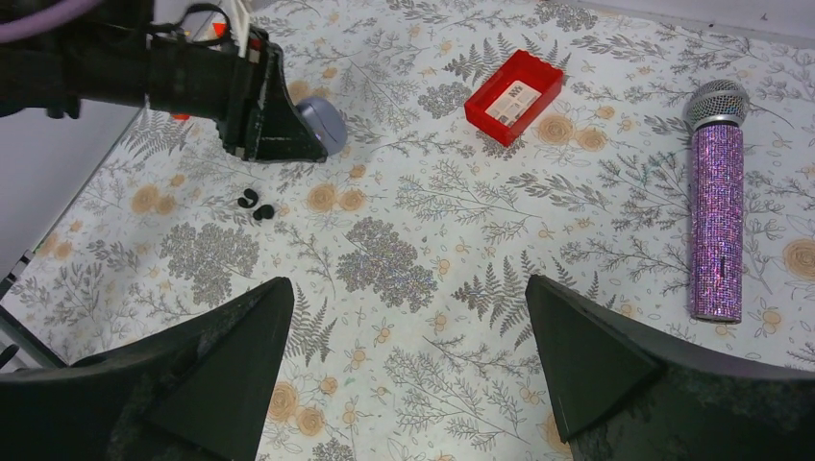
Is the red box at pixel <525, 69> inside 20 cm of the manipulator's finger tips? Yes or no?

no

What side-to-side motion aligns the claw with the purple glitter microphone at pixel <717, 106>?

right 29.3 cm

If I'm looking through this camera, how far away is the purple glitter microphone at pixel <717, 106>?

39.3 cm

